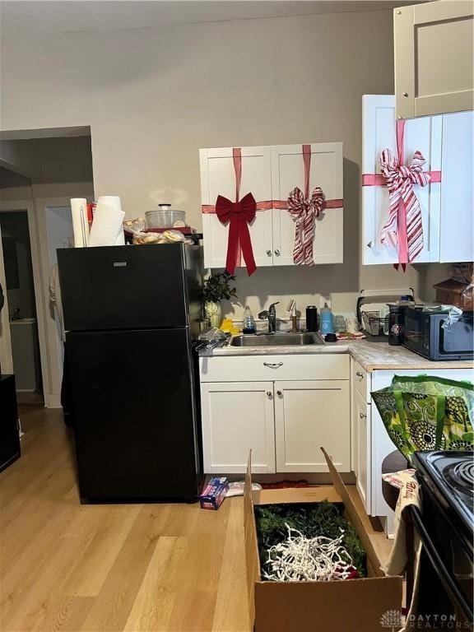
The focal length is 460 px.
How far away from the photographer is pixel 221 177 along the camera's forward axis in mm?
2842

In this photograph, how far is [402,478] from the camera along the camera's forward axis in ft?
3.40

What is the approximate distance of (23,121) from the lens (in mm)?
3227

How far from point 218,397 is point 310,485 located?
2.58 ft

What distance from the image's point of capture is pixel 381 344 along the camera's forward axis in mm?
2678

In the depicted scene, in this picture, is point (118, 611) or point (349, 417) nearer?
point (118, 611)

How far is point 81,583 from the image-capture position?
207 cm

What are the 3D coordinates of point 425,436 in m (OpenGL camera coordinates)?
(0.46, -0.29, -1.13)

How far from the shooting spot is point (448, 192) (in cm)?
256

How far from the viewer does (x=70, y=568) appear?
85.6 inches

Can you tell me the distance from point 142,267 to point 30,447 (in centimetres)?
207

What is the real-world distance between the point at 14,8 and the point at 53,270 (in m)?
2.16

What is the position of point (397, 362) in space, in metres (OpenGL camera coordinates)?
(0.78, -0.23, -2.26)

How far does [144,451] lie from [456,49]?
2.34 meters

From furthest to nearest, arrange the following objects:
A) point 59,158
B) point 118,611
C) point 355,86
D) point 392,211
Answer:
point 59,158, point 355,86, point 392,211, point 118,611

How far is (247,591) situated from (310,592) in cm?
94

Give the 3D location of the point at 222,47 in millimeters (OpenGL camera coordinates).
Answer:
(-95, 1772, -3066)

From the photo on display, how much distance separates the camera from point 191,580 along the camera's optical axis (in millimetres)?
2055

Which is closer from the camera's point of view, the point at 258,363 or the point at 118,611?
the point at 118,611

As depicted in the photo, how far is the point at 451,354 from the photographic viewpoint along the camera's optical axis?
2244mm

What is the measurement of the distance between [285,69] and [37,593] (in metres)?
3.24

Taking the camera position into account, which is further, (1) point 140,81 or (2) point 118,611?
(1) point 140,81

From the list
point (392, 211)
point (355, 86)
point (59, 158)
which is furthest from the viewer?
point (59, 158)
